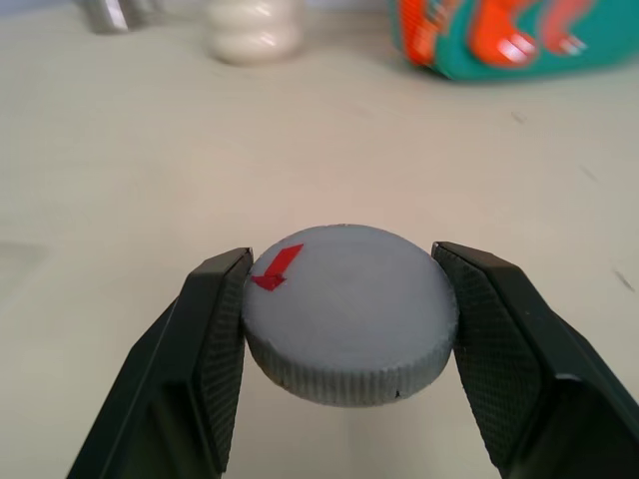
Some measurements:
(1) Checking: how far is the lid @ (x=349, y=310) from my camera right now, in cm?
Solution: 7.8
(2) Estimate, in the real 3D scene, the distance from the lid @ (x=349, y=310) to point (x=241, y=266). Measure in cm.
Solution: 2.6
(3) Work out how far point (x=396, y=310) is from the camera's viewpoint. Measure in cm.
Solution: 7.8
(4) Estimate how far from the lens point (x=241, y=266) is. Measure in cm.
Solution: 8.6
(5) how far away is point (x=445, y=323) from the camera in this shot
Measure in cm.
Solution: 7.6
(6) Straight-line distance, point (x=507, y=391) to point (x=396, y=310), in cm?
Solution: 2.3
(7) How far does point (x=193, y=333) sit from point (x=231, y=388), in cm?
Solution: 1.6
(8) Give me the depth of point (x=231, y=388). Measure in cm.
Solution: 7.2
